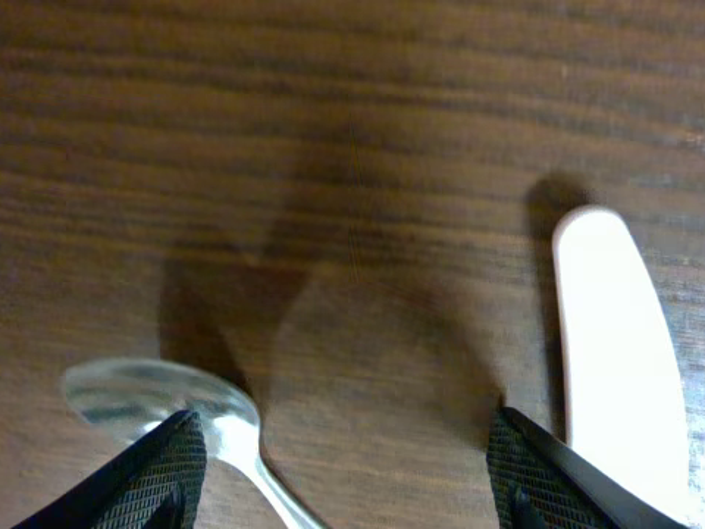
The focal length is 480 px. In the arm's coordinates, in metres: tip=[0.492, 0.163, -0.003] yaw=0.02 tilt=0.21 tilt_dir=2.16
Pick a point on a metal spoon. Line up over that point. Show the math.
Metal spoon: at (124, 391)
Spot straight below the gripper: (347, 420)
Offset right in the image: about -0.048 m
Offset up in the image: about 0.004 m
Image right, in the arm's axes = (cos(yaw), sin(yaw)) = (cos(0.02), sin(0.02)) = (1.000, 0.020)
Image up, in the arm's axes = (-sin(yaw), cos(yaw)) = (-0.020, 1.000)
Move = offset right * image right + offset up * image up = -0.048 * (1.000, 0.020) + 0.004 * (-0.020, 1.000) = (-0.048, 0.003) m
Goal = tip + move = (0.492, 0.163) + (-0.048, 0.003) = (0.444, 0.166) m
Length of the move = sqrt((-0.048)^2 + 0.003^2) = 0.048 m
Lined up to begin with (within 0.02 m)? 0.048 >= 0.02, so no
